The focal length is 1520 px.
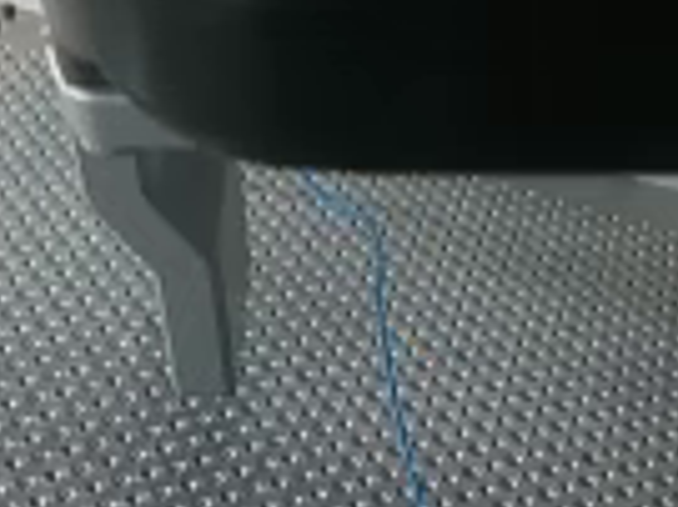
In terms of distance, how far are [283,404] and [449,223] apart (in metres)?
0.23

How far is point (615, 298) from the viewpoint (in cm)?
94.4

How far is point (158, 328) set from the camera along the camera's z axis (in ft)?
2.78

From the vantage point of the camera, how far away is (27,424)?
75.1 cm

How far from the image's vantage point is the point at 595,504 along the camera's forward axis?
77.5 centimetres

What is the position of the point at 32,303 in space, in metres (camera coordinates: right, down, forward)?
(-0.166, 0.027, 0.834)

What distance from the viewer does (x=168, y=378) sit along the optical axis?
0.80 metres

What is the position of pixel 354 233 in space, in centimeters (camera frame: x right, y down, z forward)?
(1.0, -1.3, 95.5)

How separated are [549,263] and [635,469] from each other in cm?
19.6

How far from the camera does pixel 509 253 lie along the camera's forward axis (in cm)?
96.9

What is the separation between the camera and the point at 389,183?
1.02 m

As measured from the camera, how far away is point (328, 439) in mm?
782

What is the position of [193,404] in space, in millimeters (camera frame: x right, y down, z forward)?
(-75, 78, 786)

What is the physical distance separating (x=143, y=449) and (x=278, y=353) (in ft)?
0.38

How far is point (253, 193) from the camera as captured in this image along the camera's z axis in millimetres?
975
